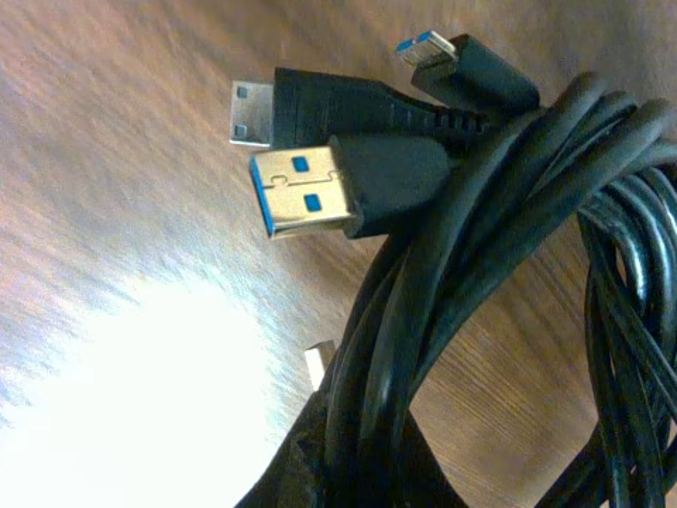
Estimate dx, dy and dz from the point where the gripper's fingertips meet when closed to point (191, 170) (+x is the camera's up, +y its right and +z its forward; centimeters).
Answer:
(5.5, -4.1, 2.0)

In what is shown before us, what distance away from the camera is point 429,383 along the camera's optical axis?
0.627ft

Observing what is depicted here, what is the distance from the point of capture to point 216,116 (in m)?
0.110

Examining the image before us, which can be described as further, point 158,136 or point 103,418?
point 103,418

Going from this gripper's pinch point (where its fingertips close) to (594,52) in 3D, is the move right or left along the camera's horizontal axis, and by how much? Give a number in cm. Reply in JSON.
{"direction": "right", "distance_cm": 7.1}

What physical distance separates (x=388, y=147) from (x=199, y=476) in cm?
15.6

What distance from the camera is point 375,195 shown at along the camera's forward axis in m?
0.073

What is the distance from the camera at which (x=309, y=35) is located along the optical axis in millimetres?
106

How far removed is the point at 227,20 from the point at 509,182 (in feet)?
0.228

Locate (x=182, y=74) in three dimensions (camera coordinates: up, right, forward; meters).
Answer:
(0.040, -0.034, 0.103)

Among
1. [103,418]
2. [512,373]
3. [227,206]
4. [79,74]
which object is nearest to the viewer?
[79,74]

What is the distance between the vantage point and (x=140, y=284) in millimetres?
127

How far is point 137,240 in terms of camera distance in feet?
0.395

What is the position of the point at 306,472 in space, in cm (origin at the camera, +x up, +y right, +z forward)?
(-3.0, -0.4, 6.2)

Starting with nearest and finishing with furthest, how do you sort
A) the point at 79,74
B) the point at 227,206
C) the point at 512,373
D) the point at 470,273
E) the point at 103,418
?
the point at 470,273 → the point at 79,74 → the point at 227,206 → the point at 103,418 → the point at 512,373

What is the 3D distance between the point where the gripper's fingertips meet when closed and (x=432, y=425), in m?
0.128

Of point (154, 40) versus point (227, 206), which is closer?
point (154, 40)

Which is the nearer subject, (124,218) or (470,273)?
(470,273)

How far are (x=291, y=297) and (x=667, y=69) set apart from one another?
14.3cm

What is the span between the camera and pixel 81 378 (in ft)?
0.452

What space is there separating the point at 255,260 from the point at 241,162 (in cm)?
3.0

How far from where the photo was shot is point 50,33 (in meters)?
0.093

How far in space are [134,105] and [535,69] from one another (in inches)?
4.18

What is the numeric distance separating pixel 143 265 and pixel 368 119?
0.248 ft

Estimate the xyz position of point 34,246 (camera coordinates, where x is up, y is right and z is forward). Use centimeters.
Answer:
(0.2, -7.3, 11.4)

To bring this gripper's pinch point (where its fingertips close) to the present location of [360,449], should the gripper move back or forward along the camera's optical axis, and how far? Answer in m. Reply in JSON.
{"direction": "back", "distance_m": 0.027}

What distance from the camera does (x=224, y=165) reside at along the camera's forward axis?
0.117 metres
